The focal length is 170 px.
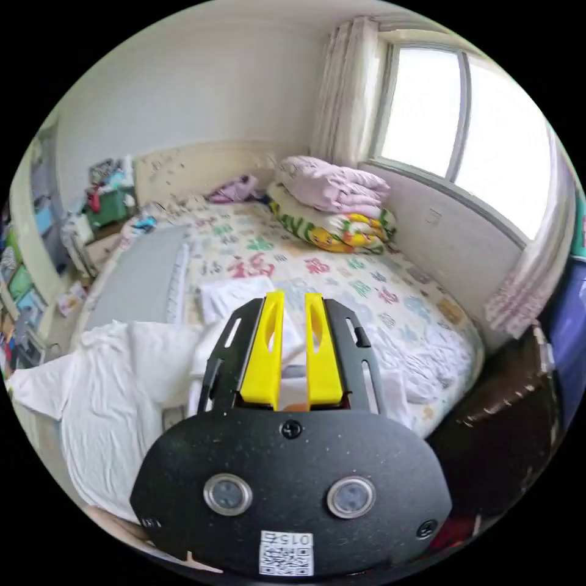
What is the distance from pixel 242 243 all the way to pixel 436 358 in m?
1.14

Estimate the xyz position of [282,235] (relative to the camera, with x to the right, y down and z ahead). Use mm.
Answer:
(-61, -405, 1116)

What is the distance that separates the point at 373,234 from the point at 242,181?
1.48 metres

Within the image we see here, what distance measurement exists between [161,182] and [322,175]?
1.77 metres

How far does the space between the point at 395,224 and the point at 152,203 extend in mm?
2215

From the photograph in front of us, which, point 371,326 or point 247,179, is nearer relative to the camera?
point 371,326

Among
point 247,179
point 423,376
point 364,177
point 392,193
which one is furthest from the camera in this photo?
point 247,179

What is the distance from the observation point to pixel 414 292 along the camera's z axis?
0.84 metres

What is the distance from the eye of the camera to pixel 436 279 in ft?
3.15

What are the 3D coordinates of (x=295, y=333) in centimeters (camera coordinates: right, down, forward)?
(1.2, 12.3, 56.3)

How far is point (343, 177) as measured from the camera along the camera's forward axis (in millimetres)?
789

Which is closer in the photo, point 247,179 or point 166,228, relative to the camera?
point 166,228

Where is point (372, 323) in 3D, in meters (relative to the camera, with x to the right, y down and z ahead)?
(0.324, 0.110, 0.645)

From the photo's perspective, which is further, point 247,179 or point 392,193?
point 247,179

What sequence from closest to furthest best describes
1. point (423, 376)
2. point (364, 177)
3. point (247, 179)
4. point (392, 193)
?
point (423, 376), point (364, 177), point (392, 193), point (247, 179)

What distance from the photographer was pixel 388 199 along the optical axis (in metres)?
1.11

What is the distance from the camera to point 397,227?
1136 mm

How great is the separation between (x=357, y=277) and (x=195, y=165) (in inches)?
78.82

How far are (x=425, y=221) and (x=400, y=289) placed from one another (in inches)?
22.79

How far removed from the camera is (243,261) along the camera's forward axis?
84.2cm

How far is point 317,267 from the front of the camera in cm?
87.9

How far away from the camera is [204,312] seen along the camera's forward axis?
557 millimetres

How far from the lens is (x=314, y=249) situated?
3.358ft
